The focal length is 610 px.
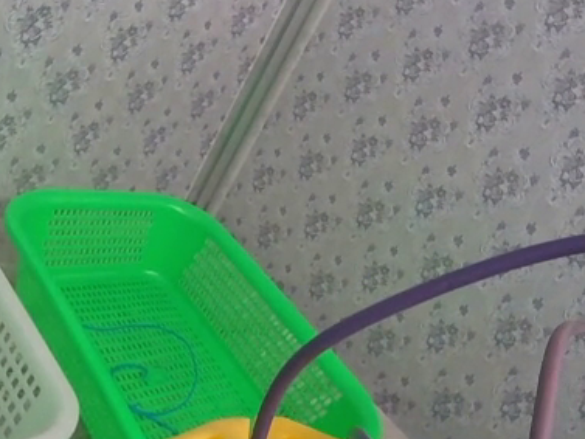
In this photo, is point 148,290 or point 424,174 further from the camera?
point 424,174

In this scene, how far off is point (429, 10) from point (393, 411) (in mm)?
526

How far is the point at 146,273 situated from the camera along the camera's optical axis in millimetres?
727

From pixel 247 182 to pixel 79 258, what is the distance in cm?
35.3

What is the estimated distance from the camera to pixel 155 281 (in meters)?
0.73

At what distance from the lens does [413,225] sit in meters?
0.81

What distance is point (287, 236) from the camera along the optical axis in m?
0.92

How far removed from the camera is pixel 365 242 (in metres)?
0.85

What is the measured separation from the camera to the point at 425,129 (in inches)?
31.06

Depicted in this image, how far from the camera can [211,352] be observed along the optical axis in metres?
0.68

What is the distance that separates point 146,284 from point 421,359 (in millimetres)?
368

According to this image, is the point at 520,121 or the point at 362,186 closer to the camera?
the point at 520,121

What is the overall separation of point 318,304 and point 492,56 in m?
0.40

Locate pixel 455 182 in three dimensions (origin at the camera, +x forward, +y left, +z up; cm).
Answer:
(77.2, -20.0, 4.6)

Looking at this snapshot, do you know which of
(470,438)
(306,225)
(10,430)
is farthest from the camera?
(306,225)

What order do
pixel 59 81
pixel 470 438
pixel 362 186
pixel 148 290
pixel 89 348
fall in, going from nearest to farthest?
pixel 89 348
pixel 59 81
pixel 148 290
pixel 470 438
pixel 362 186

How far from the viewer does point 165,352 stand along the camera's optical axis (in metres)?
0.64

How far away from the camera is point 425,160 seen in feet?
2.60

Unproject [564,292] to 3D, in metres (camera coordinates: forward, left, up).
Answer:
(0.708, -0.304, -0.082)

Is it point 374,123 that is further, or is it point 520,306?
point 374,123

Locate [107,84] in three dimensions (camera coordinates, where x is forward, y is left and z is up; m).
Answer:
(0.719, 0.223, 0.163)

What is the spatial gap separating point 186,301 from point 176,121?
26.9cm

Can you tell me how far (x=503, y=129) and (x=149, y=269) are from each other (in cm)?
45.2
